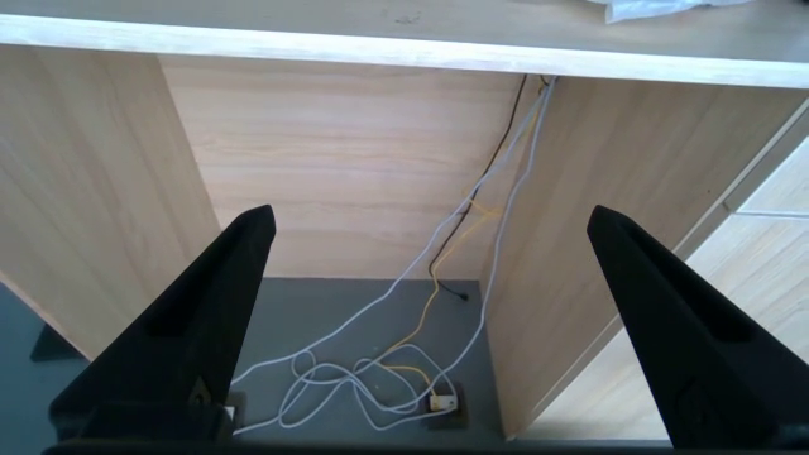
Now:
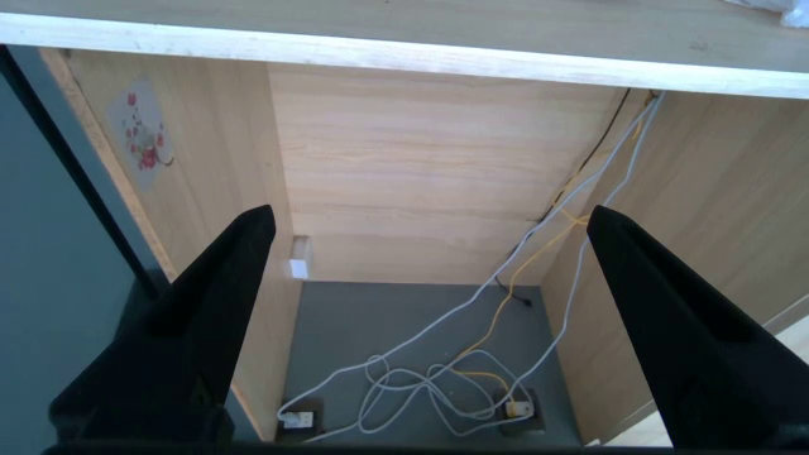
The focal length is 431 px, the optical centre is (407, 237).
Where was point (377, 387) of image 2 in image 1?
[301, 381]
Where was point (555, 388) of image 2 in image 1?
[482, 383]
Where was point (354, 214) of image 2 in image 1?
[276, 208]
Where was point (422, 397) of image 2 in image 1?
[346, 391]
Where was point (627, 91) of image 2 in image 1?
[523, 79]
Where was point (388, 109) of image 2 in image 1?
[287, 102]
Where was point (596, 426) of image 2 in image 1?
[514, 418]
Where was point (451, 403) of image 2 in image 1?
[374, 398]
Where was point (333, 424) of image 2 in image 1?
[253, 418]
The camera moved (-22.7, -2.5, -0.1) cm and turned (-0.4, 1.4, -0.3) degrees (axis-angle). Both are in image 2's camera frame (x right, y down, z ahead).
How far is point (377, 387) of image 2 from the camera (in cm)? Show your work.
In image 1: (301, 381)
Lens distortion: small
Without the rotation = (301, 381) rotated by (0.4, -1.4, 0.3) degrees = (289, 378)
Parallax in x = 289 - 377 = -88 px
Pixels from centre = 289 - 407 = -118 px
Depth = (focal length * move right - pixels from centre * move ahead) / parallax = (431 * (-22.7) - (-118) * (-0.1)) / (-88) = (-9783.7 - 11.8) / (-88) = -9795.5 / (-88) = 111.3 cm
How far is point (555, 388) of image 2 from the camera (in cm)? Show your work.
In image 1: (482, 383)
Lens distortion: small
Without the rotation = (482, 383) rotated by (0.4, -1.4, 0.3) degrees = (470, 379)
Parallax in x = 470 - 555 = -85 px
Pixels from centre = 470 - 407 = 63 px
Depth = (focal length * move right - pixels from centre * move ahead) / parallax = (431 * (-22.7) - 63 * (-0.1)) / (-85) = (-9783.7 - (-6.3)) / (-85) = -9777.4 / (-85) = 115.0 cm
